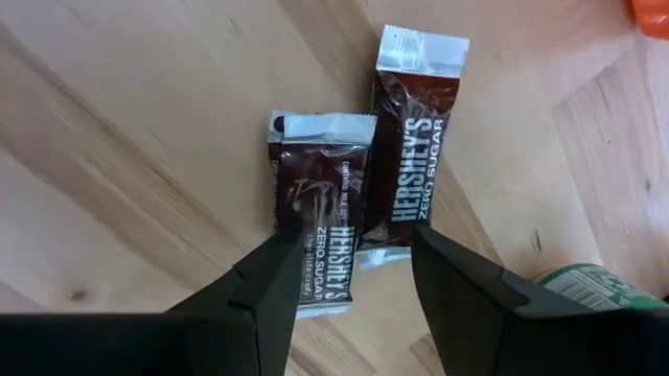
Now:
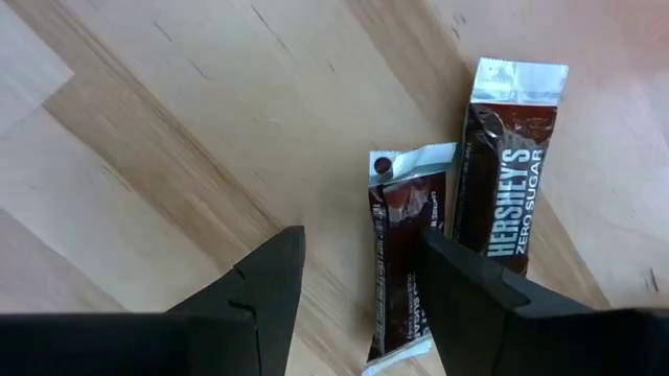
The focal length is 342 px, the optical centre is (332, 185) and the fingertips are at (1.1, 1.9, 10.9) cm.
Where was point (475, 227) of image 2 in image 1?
[378, 192]
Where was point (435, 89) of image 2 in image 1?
[343, 53]
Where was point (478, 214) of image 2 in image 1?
[382, 180]
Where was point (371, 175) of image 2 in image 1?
[270, 132]
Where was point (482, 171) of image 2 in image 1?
[386, 139]
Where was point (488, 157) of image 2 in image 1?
[393, 125]
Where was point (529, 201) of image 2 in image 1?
[430, 168]
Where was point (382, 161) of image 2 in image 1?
[281, 119]
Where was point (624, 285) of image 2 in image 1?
[515, 246]
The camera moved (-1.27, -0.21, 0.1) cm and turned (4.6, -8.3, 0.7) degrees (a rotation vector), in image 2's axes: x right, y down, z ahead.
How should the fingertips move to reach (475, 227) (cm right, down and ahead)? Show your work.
Match in image 1: (378, 192)
Lens distortion: small
Corrected for the turn = (378, 192) rotated by (-4.6, 8.3, -0.7) degrees = (430, 219)
Parallax in x = 430 − 475 = -45 px
Pixels from centre = 430 − 332 = 98 px
Depth = (focal length × move right − pixels from centre × move ahead) / parallax = (342 × (-1.27) − 98 × 0.1) / (-45) = (-434.34 − 9.8) / (-45) = -444.14 / (-45) = 9.9 cm
Right of the camera = (x − centre x) × depth / focal length = (475 − 332) × 9.9 / 342 = 4.1 cm
Down from the camera = (y − centre y) × depth / focal length = (227 − 185) × 9.9 / 342 = 1.2 cm
From the fingertips = (right, down, depth) − fingertips = (4.1, 1.2, 9.9) − (1.1, 1.9, 10.9) = (3.0, -0.7, -1.0) cm
Between the fingers? maybe
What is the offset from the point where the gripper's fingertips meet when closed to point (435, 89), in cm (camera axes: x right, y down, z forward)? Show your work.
Match in image 1: (343, 53)
Lens distortion: small
Corrected for the turn = (343, 53) rotated by (-4.6, 8.3, -0.7) degrees = (391, 82)
Parallax in x = 391 − 435 = -44 px
Pixels from centre = 391 − 332 = 59 px
Depth = (focal length × move right − pixels from centre × move ahead) / parallax = (342 × (-1.27) − 59 × 0.1) / (-44) = (-434.34 − 5.9) / (-44) = -440.24 / (-44) = 10.0 cm
Right of the camera = (x − centre x) × depth / focal length = (435 − 332) × 10.0 / 342 = 3.0 cm
Down from the camera = (y − centre y) × depth / focal length = (89 − 185) × 10.0 / 342 = -2.8 cm
From the fingertips = (right, down, depth) − fingertips = (3.0, -2.8, 10.0) − (1.1, 1.9, 10.9) = (1.9, -4.7, -0.9) cm
Between the fingers? no
